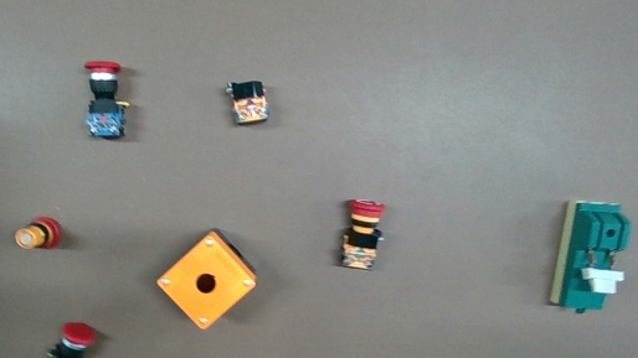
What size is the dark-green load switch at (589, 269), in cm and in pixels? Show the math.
Actual size: about 12.1 cm
Endpoints: (582, 310), (602, 203)
Size in the image = sqrt((602 - 582)^2 + (310 - 203)^2) = 109 px
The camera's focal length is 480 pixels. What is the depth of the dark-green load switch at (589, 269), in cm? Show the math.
Distance from the camera = focal length * actual size / size in the image = 480 * 12.1 / 109 = 53.3 cm
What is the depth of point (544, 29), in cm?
50.9
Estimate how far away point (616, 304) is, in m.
0.563
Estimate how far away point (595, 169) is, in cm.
53.5
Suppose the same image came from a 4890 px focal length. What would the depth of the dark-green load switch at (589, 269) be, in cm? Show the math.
Distance from the camera = focal length * actual size / size in the image = 4890 * 12.1 / 109 = 542.8 cm
